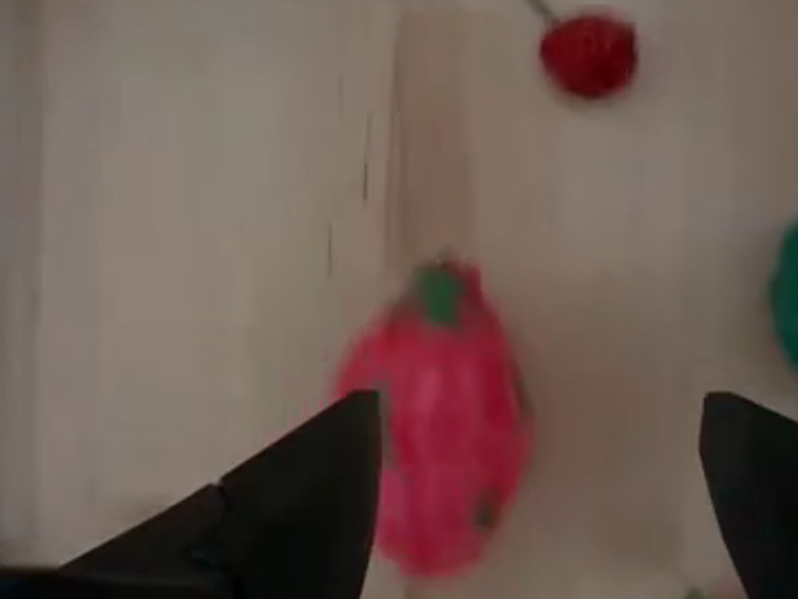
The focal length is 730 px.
Prompt: How far does the TCP still need to travel forward to reach the level of the red fruit @ (430, 356) in cm? Answer in a sentence.
Response: That'd be 4.4 centimetres.

Prompt: Looking at the gripper, is the red fruit @ (430, 356) off to its left or its right? Tell me briefly.
Response: Left, as far as I can tell.

